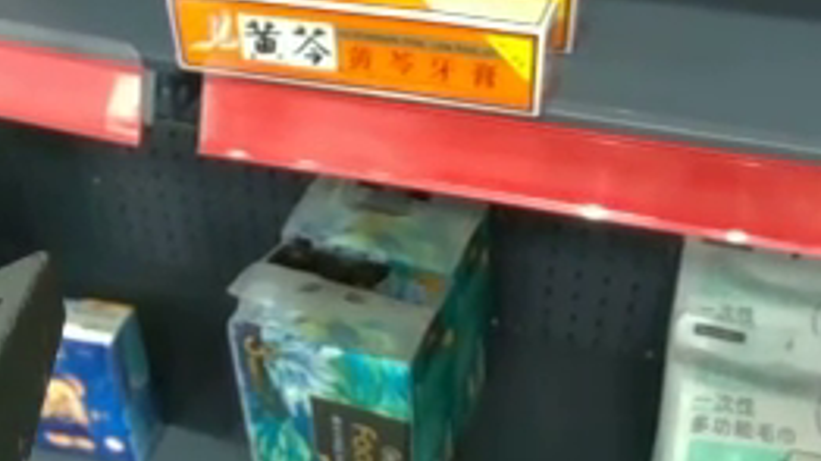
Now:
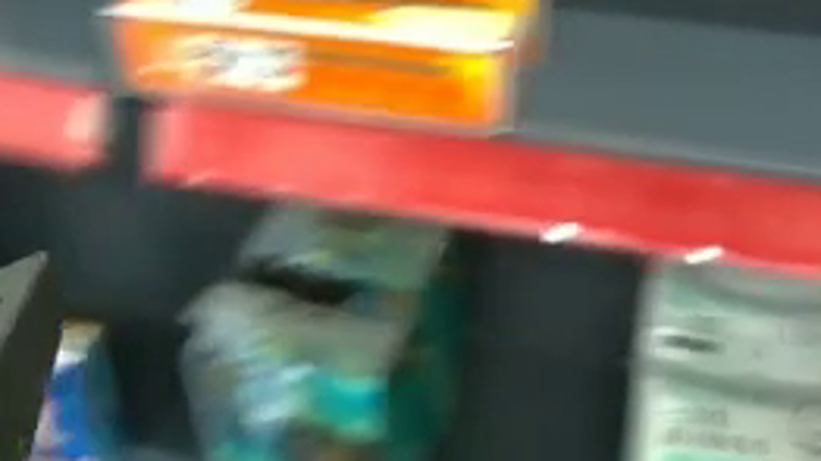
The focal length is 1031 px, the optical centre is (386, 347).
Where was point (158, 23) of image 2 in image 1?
[202, 3]
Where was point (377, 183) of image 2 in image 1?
[412, 164]
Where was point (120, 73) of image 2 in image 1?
[165, 52]
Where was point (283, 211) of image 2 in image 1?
[320, 192]
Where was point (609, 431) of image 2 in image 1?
[636, 418]
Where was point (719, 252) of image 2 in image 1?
[751, 236]
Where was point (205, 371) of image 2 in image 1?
[238, 349]
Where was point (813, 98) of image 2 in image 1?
out of view
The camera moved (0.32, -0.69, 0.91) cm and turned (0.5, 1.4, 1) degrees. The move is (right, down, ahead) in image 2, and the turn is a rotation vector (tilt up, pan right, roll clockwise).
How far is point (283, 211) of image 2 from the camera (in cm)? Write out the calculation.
Same point in image 1: (320, 192)
Lens distortion: small
With the camera's turn undone = (320, 192) rotated by (-0.5, -1.4, -1) degrees = (292, 202)
Shift in x = 292 - 283 = 9 px, too small to triangulate
Depth by eye ~ 75.9 cm
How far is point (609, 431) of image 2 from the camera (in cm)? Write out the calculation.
Same point in image 1: (636, 418)
Lens distortion: small
With the camera's turn undone = (636, 418) rotated by (-0.5, -1.4, -1) degrees = (611, 422)
Shift in y = 422 - 431 = -9 px, too small to triangulate
Depth by eye ~ 84.9 cm
